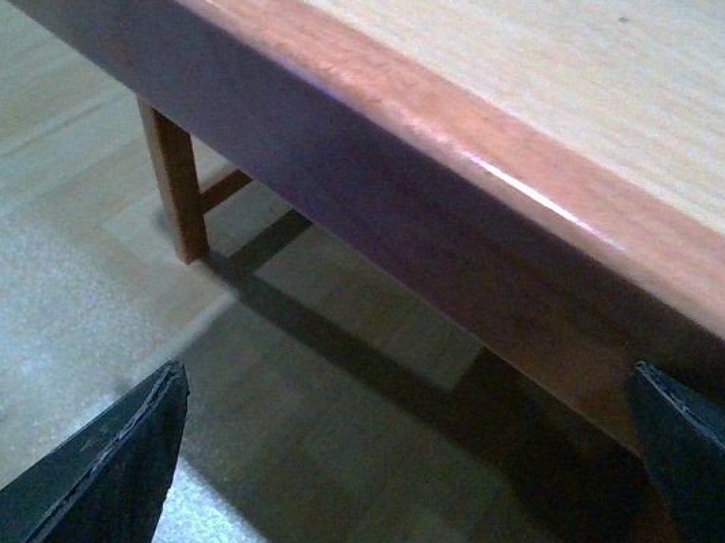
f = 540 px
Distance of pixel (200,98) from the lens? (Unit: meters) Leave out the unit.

0.147

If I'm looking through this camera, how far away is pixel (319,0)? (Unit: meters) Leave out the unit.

0.163

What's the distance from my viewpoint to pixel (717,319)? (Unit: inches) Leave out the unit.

3.5

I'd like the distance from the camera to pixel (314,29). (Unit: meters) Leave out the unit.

0.120

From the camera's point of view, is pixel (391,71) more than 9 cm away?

yes

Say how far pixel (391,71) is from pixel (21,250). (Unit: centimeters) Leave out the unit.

97.5

